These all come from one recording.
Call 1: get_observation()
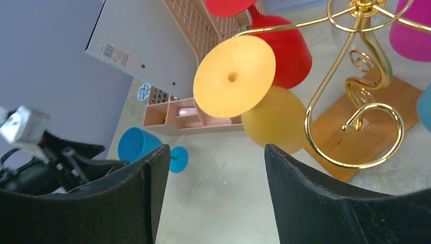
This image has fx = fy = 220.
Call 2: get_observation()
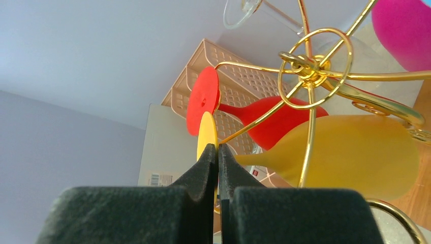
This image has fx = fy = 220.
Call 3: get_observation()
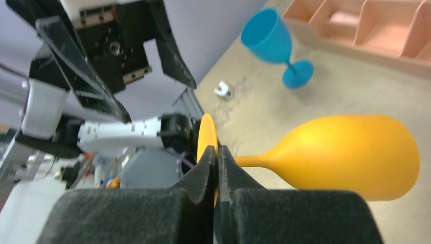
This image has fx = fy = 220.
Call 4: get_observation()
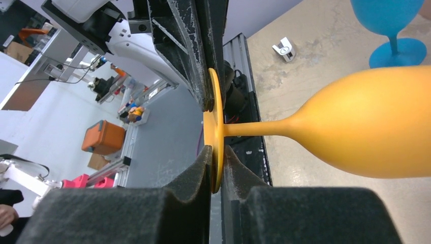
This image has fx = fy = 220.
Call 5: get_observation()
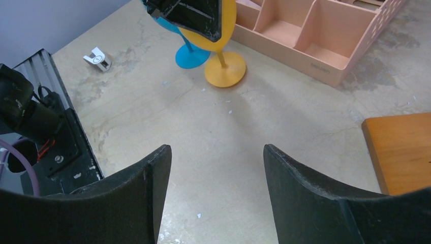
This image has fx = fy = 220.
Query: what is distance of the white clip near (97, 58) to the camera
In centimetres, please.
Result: 47.7
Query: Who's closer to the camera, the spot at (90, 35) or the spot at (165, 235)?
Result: spot at (165, 235)
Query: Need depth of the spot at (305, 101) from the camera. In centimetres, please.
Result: 34.1
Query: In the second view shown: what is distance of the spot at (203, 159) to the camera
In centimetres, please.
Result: 11.2
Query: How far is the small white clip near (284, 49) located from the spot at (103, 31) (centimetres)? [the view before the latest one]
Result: 38.9
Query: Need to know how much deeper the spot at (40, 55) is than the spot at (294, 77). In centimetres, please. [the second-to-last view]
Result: 39.4
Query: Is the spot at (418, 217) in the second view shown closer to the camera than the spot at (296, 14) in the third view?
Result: yep
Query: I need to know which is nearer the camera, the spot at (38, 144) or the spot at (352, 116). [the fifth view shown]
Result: spot at (352, 116)
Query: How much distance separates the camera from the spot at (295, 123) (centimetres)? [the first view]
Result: 24.8
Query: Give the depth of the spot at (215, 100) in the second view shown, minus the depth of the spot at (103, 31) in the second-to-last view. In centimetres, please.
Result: -22.0
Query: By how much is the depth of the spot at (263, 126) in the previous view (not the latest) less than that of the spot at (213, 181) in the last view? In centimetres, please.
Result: 18.6
